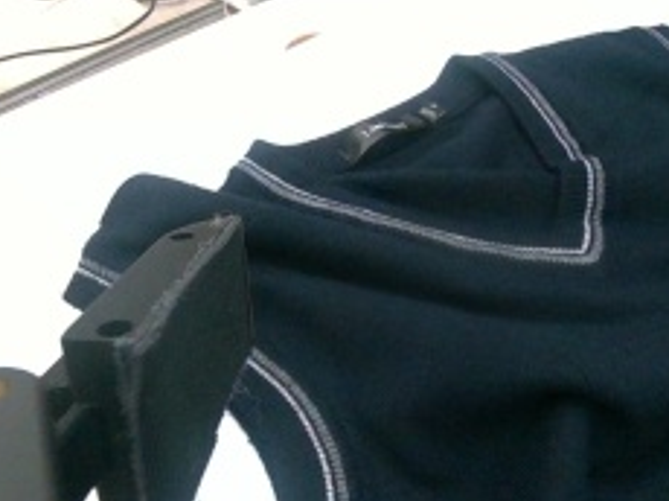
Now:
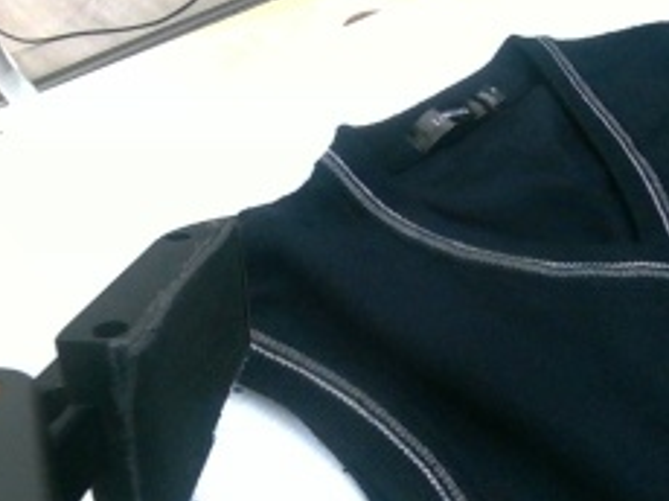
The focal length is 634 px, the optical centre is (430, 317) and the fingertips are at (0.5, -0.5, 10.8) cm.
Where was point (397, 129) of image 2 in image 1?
[334, 144]
